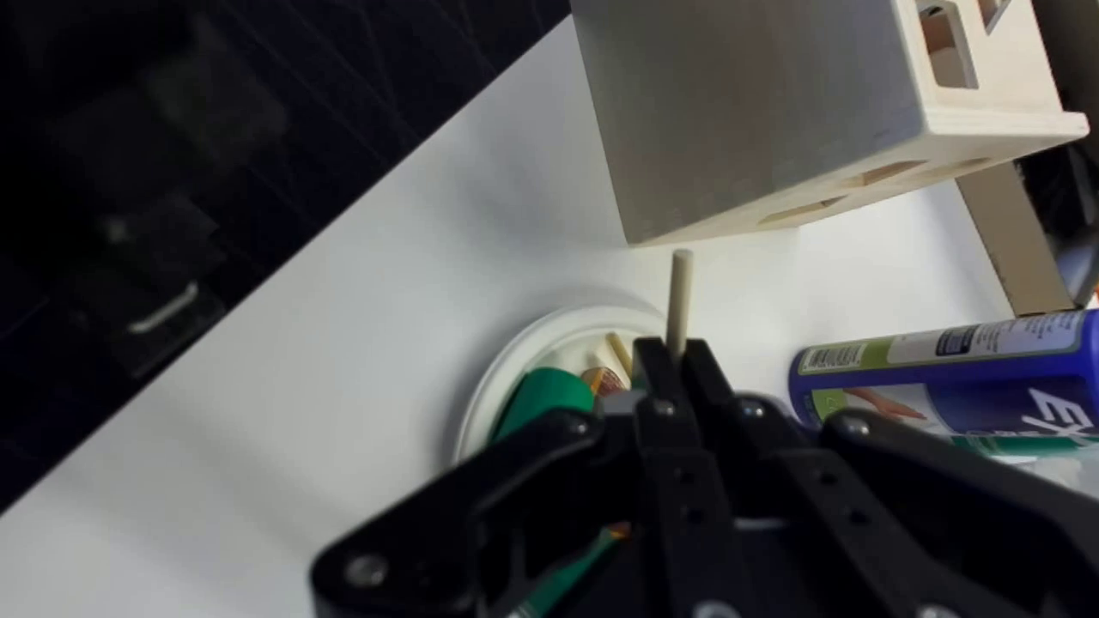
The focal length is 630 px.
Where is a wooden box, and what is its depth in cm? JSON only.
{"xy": [780, 110], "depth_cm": 22.8}
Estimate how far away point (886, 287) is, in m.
0.433
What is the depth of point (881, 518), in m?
0.089
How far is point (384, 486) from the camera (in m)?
0.228
